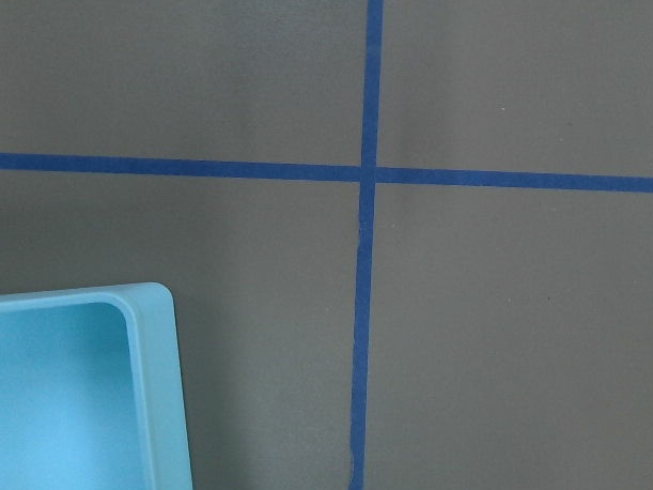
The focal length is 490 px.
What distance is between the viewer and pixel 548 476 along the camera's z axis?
1.128ft

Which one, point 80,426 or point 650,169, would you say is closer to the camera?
point 80,426

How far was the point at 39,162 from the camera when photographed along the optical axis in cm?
30.7

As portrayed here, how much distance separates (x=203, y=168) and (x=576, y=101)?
0.25 m

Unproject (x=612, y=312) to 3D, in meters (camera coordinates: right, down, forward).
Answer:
(0.197, 0.047, 0.339)

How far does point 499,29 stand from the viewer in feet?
1.05

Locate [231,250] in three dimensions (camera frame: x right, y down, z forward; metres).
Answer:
(-0.062, 0.004, 0.319)

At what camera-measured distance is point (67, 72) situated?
30.5 cm

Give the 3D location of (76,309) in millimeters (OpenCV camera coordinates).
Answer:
(-158, 41, 311)

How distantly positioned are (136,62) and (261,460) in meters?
0.27

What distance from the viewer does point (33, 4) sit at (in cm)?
30.1

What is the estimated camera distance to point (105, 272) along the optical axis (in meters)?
0.31

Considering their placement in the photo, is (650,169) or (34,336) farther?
(650,169)

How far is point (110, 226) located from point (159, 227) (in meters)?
0.03

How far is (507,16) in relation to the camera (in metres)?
0.32

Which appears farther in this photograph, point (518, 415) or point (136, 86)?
point (518, 415)

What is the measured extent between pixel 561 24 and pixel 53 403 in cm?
41.1

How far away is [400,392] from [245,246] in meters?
0.14

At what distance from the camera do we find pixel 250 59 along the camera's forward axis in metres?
0.31

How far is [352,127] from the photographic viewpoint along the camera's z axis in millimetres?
319

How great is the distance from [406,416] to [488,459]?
2.60 inches
